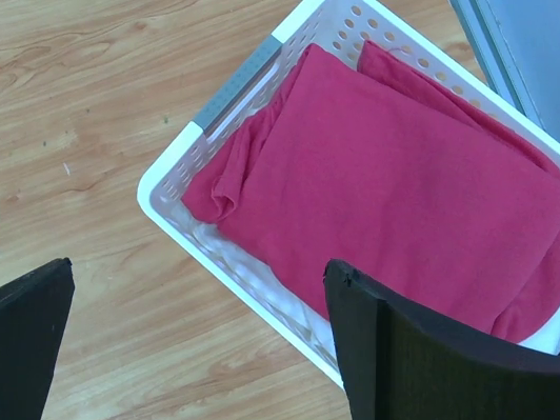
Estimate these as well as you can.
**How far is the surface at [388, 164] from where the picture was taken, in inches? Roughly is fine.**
13 inches

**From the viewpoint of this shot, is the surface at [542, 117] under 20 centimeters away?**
no

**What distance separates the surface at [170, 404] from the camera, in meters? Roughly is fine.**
0.34 meters

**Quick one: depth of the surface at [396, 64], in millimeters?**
334 millimeters

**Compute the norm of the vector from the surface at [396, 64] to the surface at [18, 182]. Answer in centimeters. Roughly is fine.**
31 centimeters

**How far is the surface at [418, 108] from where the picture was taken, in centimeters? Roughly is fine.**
32 centimeters

